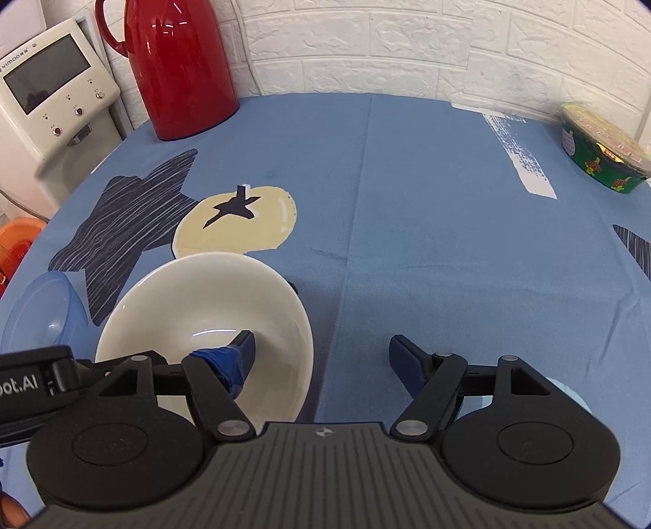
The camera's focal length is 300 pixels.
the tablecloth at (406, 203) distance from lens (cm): 23.5
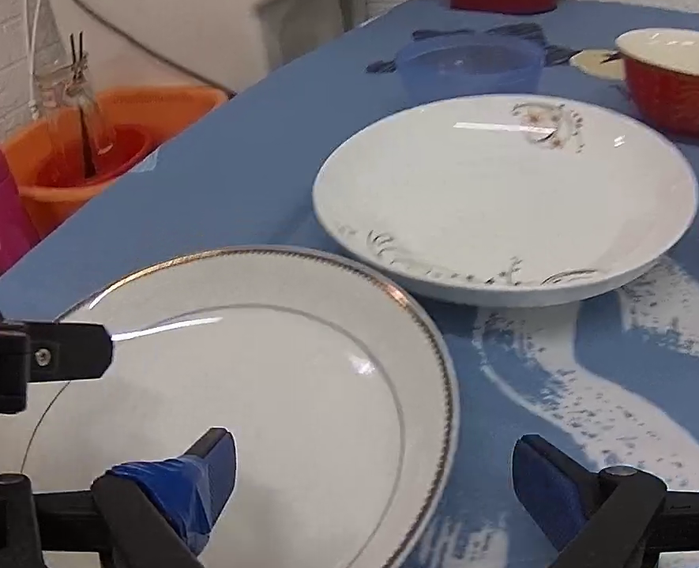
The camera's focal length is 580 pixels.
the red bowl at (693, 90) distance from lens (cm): 29.0
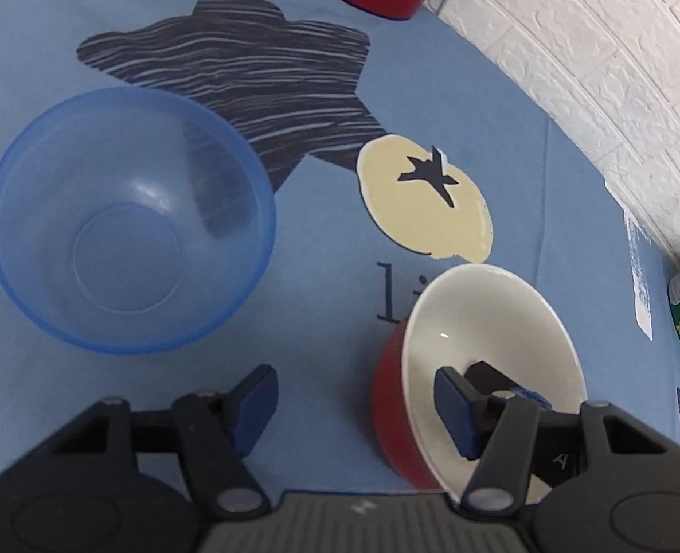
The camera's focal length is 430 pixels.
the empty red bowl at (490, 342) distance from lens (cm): 19.2
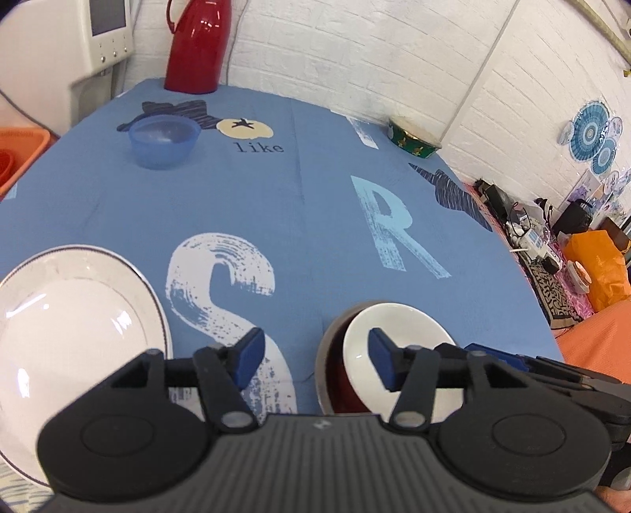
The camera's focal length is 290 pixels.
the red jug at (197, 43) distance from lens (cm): 46.3
